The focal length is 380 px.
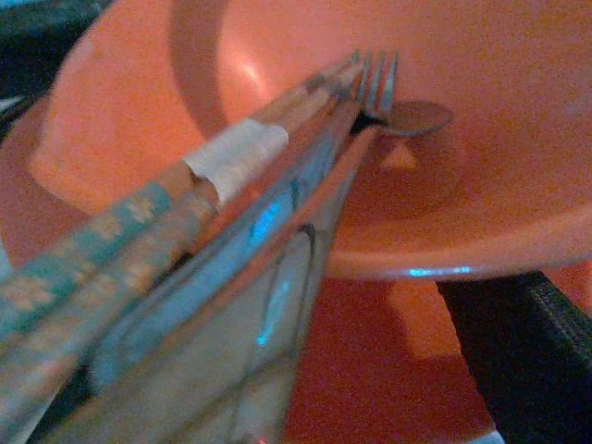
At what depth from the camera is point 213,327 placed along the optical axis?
0.06 meters

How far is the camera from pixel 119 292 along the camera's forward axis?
0.212 ft

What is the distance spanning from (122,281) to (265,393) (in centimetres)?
3.2

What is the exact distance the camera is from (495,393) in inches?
2.79

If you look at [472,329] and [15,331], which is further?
[472,329]

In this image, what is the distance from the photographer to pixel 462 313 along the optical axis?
78 mm

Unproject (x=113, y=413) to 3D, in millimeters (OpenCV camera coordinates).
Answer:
(-24, 25, 48)

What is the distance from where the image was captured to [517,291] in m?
0.07

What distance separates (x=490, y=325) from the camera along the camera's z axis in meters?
0.07

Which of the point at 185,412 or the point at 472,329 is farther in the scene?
the point at 472,329

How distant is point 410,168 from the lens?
0.12 meters

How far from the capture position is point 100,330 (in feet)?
0.20

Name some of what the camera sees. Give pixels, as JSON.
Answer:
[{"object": "metal fork", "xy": [375, 78]}]

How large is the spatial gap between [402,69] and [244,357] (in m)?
0.12

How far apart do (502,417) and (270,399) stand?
0.04 meters

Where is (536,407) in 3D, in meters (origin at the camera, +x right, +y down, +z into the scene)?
(0.039, 0.030, 0.061)
